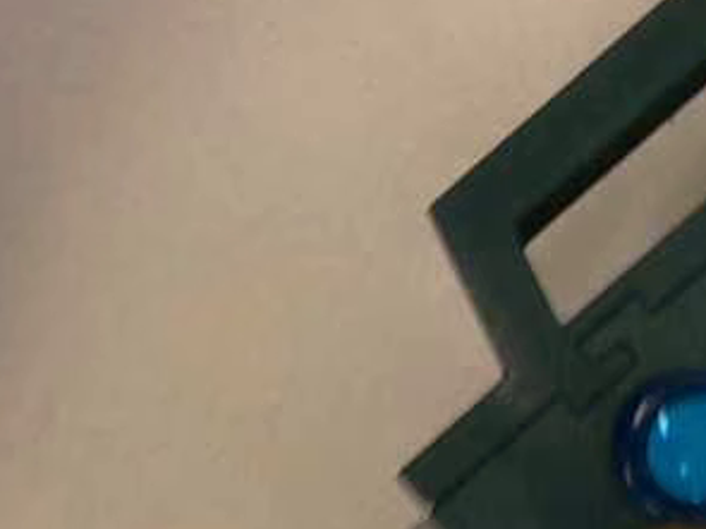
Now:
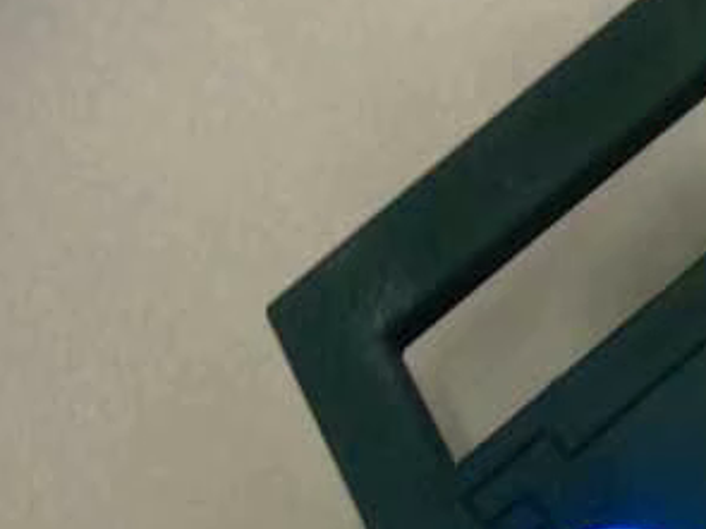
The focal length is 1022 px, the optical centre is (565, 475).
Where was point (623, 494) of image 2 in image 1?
[694, 341]
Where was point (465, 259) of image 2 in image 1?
[573, 169]
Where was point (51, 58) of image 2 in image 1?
[227, 43]
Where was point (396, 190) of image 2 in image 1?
[502, 138]
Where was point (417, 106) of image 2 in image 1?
[518, 69]
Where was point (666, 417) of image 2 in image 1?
out of view
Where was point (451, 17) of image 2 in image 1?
out of view
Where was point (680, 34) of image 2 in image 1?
out of view
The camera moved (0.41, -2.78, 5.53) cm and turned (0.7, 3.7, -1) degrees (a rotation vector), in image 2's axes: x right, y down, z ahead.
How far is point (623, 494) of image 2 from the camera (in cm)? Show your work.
Match in image 1: (694, 341)
Lens distortion: small
Without the rotation = (694, 341) rotated by (-0.7, -3.7, 1) degrees = (629, 356)
Shift in y = 356 - 494 = -138 px
Pixels from centre = 356 - 475 = -119 px
Depth = (focal length · move down - pixels from centre · move ahead) / shift = (1022 · (-2.78) - (-119) · 5.53) / (-138) = (-2841.16 - (-658.07)) / (-138) = -2183.09 / (-138) = 15.8 cm
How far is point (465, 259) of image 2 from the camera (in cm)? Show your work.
Match in image 1: (573, 169)
Lens distortion: small
Without the rotation = (573, 169) rotated by (-0.7, -3.7, 1) degrees = (512, 182)
Shift in y = 182 - 259 = -77 px
Pixels from centre = 182 - 475 = -293 px
Depth = (focal length · move down - pixels from centre · move ahead) / shift = (1022 · (-2.78) - (-293) · 5.53) / (-77) = (-2841.16 - (-1620.29)) / (-77) = -1220.87 / (-77) = 15.9 cm
